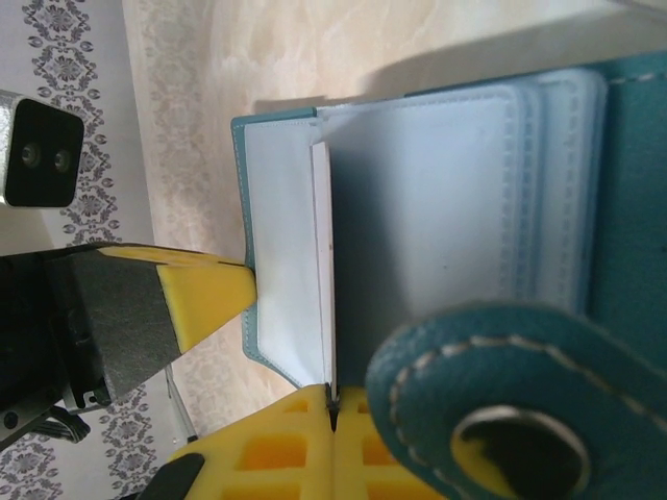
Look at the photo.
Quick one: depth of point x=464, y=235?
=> 0.076 m
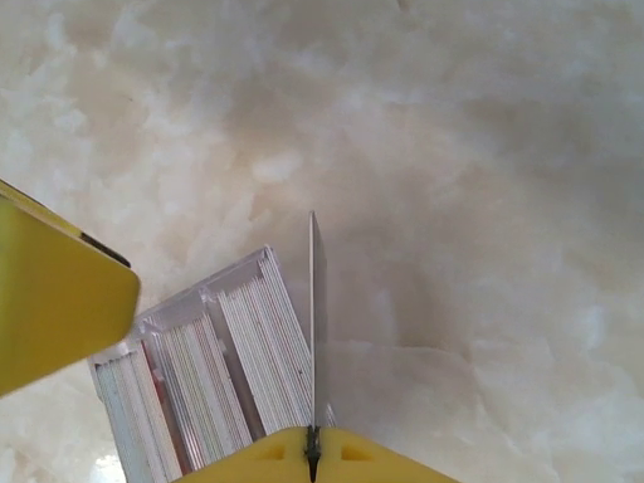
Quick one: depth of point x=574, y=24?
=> 0.227 m
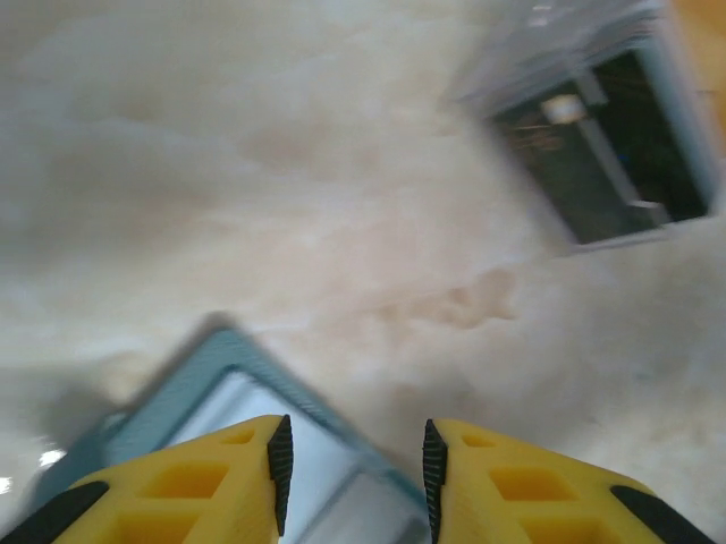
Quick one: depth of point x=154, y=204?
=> 0.133 m
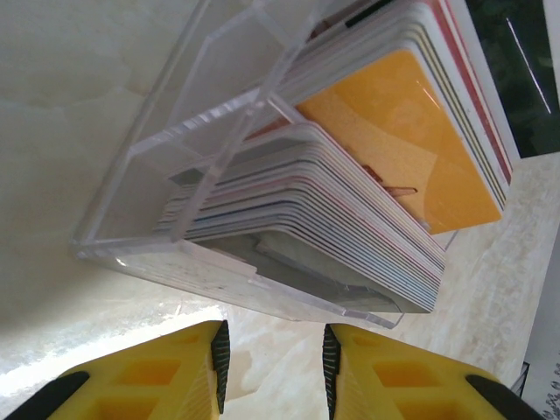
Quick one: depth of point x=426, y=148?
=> 0.093 m
